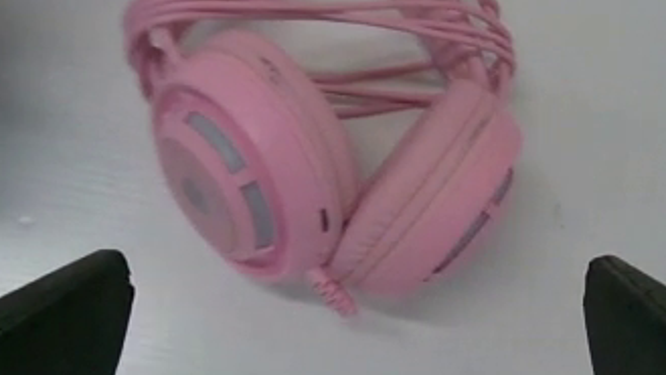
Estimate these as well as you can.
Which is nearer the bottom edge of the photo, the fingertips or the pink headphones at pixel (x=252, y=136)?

The fingertips are closer to the bottom edge than the pink headphones at pixel (x=252, y=136).

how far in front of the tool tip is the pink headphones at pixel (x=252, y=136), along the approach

The approach-axis offset between the TCP and the pink headphones at pixel (x=252, y=136) is 11.5 cm.

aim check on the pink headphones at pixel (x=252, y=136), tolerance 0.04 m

No

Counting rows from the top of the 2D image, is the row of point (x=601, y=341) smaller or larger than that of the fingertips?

The row number is larger for point (x=601, y=341).

